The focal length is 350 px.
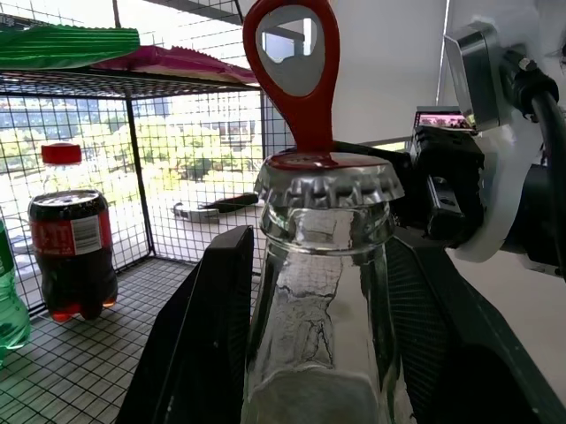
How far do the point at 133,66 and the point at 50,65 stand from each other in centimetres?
5.0

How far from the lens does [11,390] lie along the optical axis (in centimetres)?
23.3

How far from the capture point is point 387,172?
0.255 feet

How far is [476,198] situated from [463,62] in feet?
0.180

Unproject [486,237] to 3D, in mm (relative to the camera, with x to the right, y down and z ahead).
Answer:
(85, 11, 146)

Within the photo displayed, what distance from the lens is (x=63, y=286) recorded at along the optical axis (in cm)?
29.6

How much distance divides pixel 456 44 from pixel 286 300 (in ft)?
0.392

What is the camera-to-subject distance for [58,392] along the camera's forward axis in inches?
9.11

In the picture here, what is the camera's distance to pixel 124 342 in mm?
284

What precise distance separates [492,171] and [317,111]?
0.330 ft

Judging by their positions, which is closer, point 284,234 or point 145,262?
point 284,234

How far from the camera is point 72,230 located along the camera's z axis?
0.283 meters

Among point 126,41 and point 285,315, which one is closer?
point 285,315

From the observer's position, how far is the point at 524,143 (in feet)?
0.431

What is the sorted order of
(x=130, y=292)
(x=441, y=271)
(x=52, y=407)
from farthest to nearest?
(x=130, y=292), (x=52, y=407), (x=441, y=271)

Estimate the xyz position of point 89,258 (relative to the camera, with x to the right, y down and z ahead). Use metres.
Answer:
(-0.167, 0.041, 0.296)

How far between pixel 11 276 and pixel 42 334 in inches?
2.63

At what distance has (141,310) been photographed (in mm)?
331

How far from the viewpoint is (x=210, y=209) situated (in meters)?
0.610

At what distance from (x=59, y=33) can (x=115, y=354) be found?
0.750 feet

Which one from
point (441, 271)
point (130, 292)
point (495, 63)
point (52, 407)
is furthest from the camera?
point (130, 292)

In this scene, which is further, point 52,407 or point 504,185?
point 52,407

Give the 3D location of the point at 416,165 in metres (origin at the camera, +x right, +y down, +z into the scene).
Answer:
(0.057, -0.020, 0.151)
